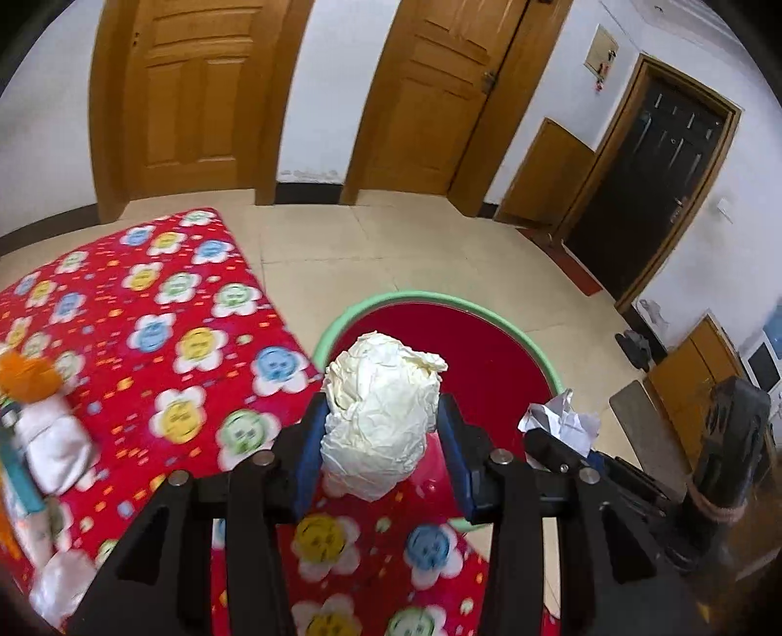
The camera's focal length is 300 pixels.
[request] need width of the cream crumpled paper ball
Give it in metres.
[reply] Somewhere near 0.039m.
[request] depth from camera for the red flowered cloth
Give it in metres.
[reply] I'd say 0.185m.
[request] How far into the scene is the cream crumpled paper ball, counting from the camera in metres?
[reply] 0.099m.
